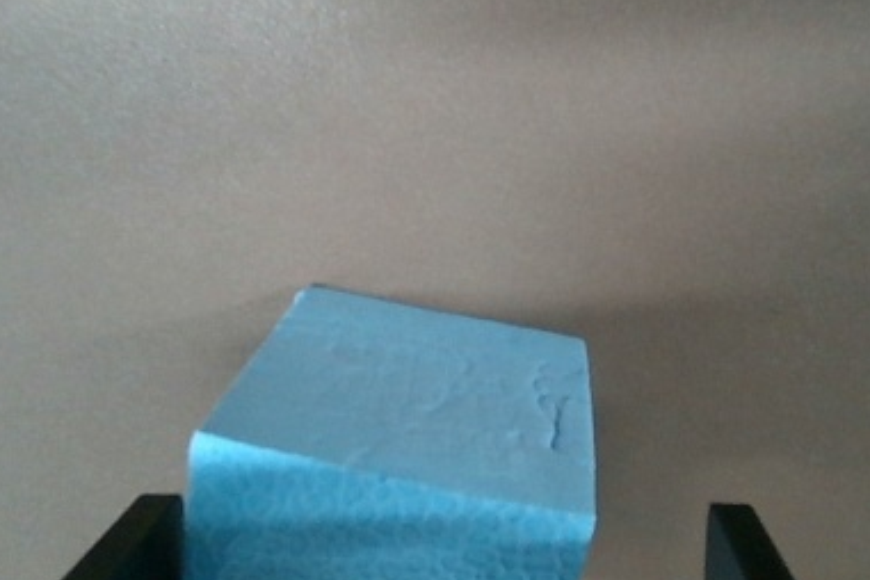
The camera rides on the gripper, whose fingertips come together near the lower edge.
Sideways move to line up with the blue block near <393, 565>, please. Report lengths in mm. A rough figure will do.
6 mm left
